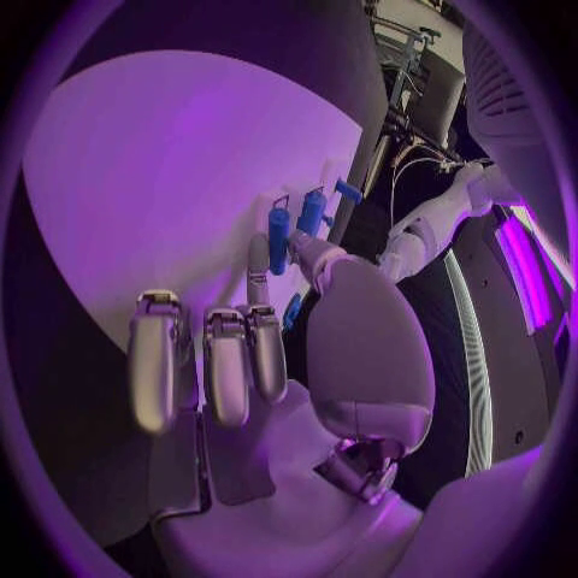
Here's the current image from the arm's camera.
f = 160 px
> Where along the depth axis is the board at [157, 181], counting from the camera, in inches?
About 2.0 in from the camera.
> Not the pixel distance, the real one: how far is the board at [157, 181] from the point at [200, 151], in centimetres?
Straight line: 2.3 cm.
